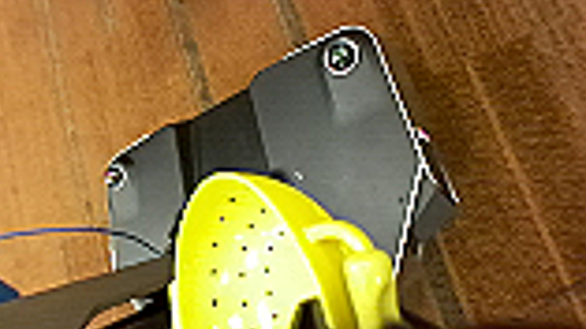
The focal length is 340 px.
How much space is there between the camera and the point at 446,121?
0.69m

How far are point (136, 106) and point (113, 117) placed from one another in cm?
11.2

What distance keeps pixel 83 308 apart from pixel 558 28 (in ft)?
2.77

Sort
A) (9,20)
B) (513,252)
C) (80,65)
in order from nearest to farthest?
(513,252)
(80,65)
(9,20)

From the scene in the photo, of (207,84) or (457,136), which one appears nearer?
(457,136)

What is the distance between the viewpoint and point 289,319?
166mm

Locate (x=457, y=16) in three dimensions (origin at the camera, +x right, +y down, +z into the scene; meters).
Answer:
(0.339, -0.305, 0.691)

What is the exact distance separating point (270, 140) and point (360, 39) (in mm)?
205

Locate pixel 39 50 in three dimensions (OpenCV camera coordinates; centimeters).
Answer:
(-101.8, -45.9, 136.6)

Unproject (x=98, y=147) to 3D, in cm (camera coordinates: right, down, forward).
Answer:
(-67.2, -5.8, 117.9)

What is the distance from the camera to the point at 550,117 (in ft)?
2.03

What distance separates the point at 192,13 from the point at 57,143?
0.75 m

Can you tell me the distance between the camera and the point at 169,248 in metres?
0.61

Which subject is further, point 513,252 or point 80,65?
point 80,65

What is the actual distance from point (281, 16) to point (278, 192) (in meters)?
0.82

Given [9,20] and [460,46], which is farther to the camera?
[9,20]

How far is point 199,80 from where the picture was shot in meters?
0.99

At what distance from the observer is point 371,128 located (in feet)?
1.56

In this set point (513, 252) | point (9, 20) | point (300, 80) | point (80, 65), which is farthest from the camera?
point (9, 20)

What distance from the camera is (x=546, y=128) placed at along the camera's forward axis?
62.1 cm

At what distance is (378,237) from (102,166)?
41.55 inches

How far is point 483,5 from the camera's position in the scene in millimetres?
671

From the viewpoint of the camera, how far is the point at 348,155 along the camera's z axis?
487mm
